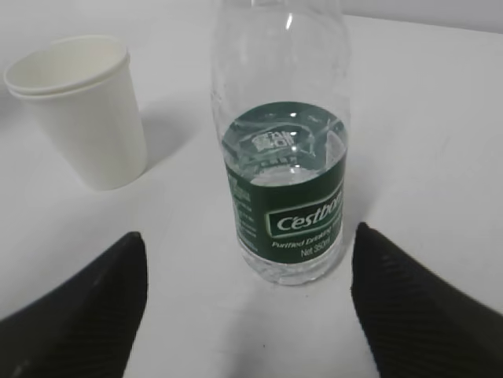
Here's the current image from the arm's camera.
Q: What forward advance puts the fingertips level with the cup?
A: 4.9 in.
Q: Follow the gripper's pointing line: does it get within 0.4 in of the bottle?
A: No.
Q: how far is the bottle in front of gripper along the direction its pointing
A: 1.4 in.
